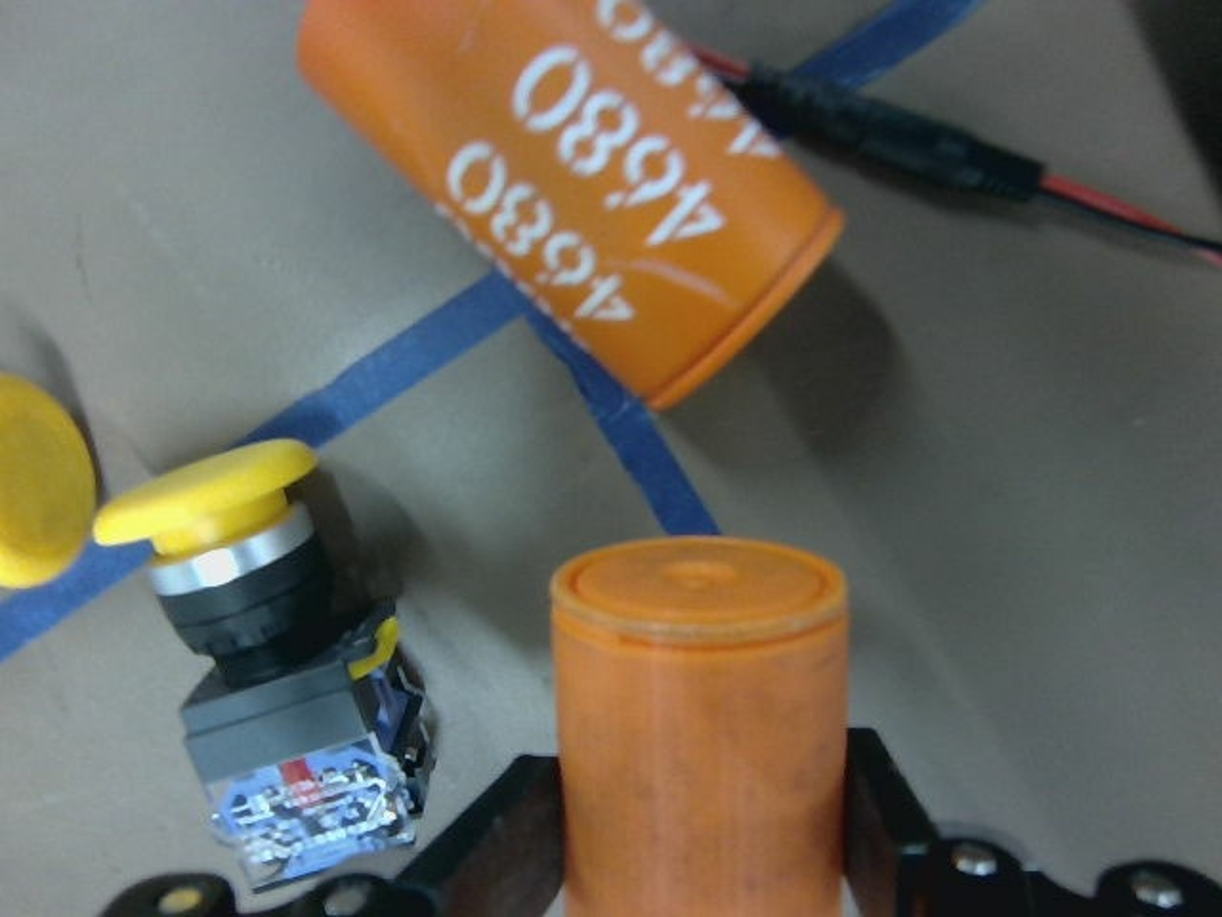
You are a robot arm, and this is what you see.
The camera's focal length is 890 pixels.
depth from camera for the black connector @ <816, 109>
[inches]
about 6.6 in
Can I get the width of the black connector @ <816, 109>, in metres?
about 0.011 m
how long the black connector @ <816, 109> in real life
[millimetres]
about 60 mm
